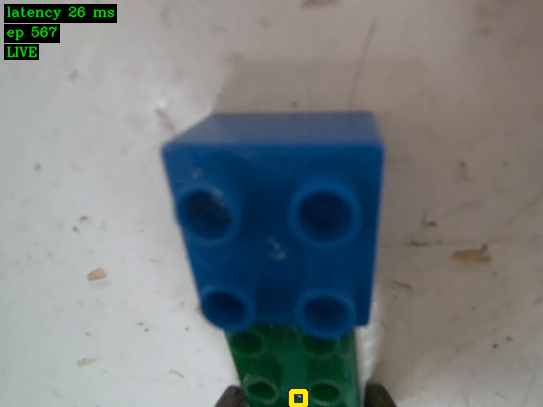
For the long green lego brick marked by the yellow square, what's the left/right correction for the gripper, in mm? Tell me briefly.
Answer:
My estimate is 2 millimetres left.
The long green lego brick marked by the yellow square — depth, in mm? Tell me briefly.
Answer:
Roughly 81 millimetres from the viewpoint.
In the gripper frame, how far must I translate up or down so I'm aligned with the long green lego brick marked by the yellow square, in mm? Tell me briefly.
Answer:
Should be 14 millimetres up.
